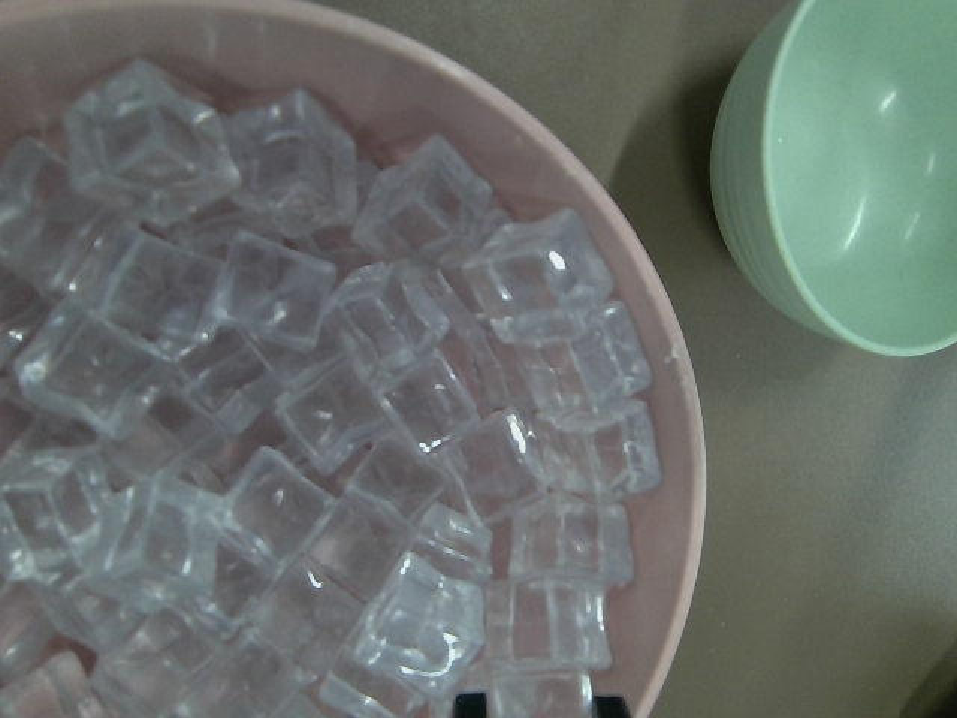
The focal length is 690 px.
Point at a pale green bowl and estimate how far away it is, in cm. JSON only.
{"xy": [835, 145], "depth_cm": 27.9}
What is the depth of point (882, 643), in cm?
33.2
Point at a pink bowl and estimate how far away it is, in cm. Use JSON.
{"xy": [397, 93], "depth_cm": 17.6}
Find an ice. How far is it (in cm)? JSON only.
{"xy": [147, 145], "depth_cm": 16.9}
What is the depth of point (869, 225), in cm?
28.2
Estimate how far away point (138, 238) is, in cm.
17.6
